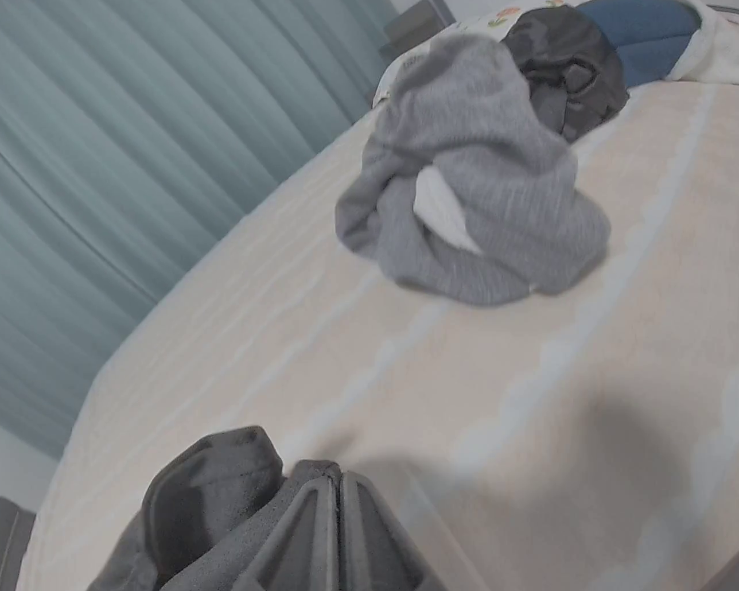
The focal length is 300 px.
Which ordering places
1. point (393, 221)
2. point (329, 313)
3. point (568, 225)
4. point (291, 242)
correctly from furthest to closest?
1. point (291, 242)
2. point (329, 313)
3. point (393, 221)
4. point (568, 225)

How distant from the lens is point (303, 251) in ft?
1.202

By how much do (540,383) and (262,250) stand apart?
466 mm

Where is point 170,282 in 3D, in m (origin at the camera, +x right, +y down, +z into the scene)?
(-0.909, -0.078, 1.182)

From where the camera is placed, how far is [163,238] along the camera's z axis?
1102 mm

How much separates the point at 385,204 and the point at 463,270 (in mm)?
95

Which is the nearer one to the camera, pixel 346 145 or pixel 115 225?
pixel 346 145

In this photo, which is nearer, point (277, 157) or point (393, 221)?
point (393, 221)

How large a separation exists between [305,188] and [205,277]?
0.319m

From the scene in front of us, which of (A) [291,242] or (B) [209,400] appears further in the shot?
(A) [291,242]

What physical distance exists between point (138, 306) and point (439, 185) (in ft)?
4.916

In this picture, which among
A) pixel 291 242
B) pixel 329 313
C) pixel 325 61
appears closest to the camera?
pixel 329 313

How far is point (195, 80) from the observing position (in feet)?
2.984

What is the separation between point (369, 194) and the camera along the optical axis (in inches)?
10.14

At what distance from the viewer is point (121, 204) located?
97.0 centimetres

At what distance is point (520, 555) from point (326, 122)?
55.37 inches

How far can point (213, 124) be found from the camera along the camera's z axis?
101.1 centimetres

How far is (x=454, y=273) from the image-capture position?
0.167 m

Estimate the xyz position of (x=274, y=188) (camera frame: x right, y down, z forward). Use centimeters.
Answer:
(-40.0, -46.9, 121.5)

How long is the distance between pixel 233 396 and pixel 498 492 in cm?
22.0

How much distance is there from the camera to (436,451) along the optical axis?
0.121 metres

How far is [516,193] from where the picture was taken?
132mm

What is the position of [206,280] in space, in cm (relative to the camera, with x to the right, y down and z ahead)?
(-37.4, -4.1, 62.5)
